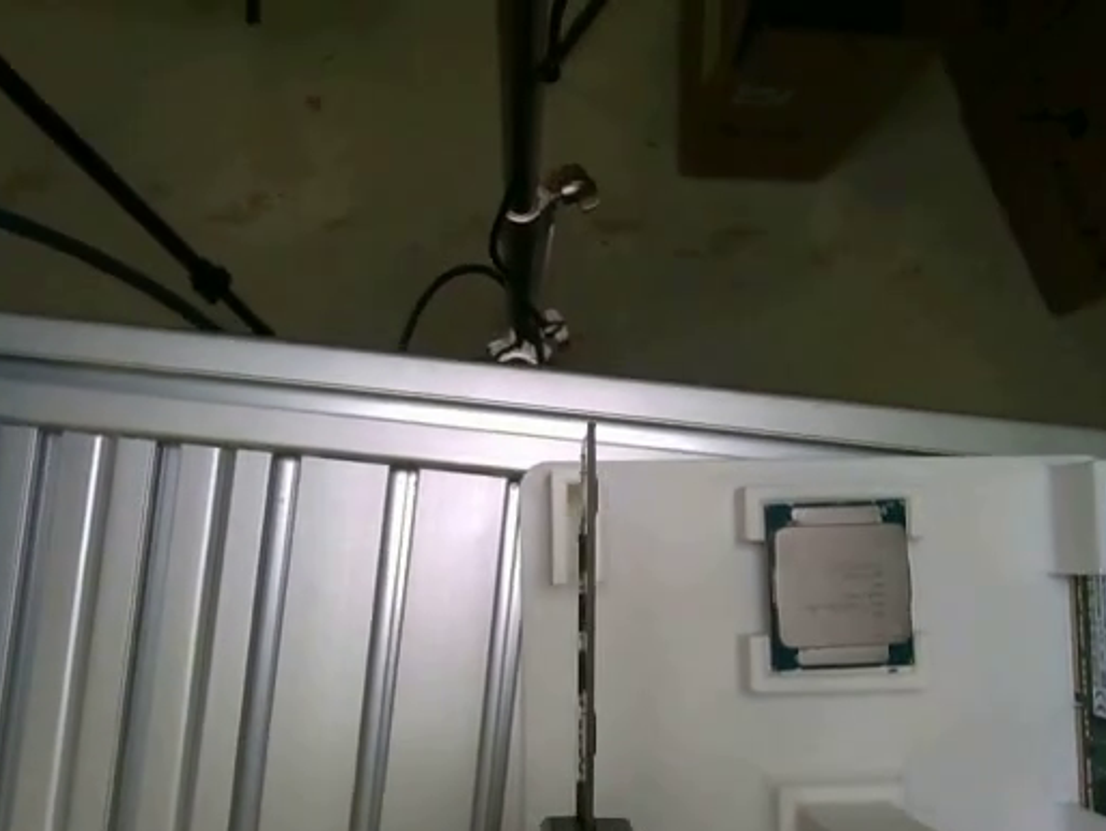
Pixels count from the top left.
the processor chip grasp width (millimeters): 43
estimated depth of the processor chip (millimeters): 264
